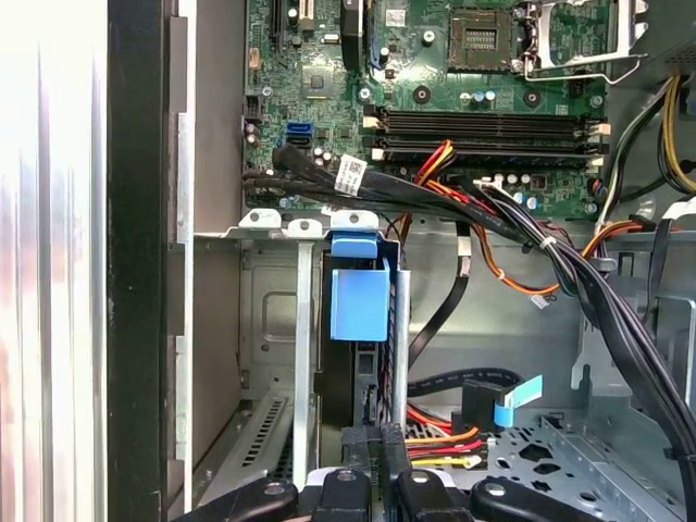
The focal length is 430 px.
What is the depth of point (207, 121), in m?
0.222
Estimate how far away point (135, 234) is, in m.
0.141
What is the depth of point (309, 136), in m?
0.287
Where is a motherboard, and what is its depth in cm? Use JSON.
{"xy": [373, 81], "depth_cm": 29.1}
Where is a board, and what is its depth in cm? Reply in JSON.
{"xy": [298, 81], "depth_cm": 29.2}
